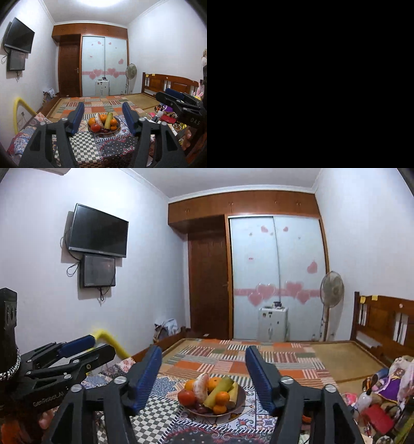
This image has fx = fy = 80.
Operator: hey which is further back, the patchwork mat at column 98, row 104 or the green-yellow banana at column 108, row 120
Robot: The patchwork mat
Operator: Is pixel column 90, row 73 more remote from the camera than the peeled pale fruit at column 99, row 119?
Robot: Yes
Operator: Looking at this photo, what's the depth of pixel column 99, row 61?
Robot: 2.31 metres
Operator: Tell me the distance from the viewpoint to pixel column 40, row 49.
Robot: 1.35 metres
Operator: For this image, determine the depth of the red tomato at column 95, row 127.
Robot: 0.34 metres
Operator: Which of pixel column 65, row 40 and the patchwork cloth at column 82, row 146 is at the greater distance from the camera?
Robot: Pixel column 65, row 40
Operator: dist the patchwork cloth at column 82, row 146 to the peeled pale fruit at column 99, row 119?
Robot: 0.17 metres
